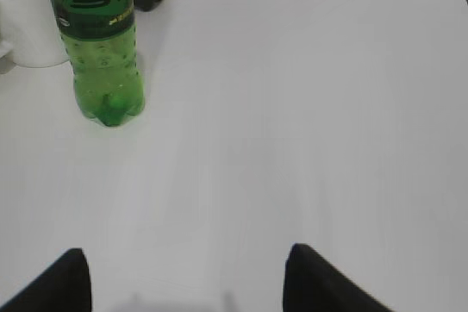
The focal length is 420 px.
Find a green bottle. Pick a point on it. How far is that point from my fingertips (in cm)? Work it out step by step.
Where the fingertips would meet: at (190, 279), depth ≈ 12.1 cm
Green bottle: at (102, 60), depth ≈ 30.0 cm
Forward = object depth - fingertip depth = 30.0 - 12.1 = 17.9 cm
Right of the fingertips ≈ -6.4 cm
Down from the fingertips ≈ -11.7 cm
Straight-line distance = sqrt(forward^2 + right^2 + down^2) = sqrt(17.9^2 + (-6.4)^2 + (-11.7)^2) = 22.3 cm
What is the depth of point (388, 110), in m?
0.360
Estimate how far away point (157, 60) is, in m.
0.404
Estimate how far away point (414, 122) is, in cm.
35.2
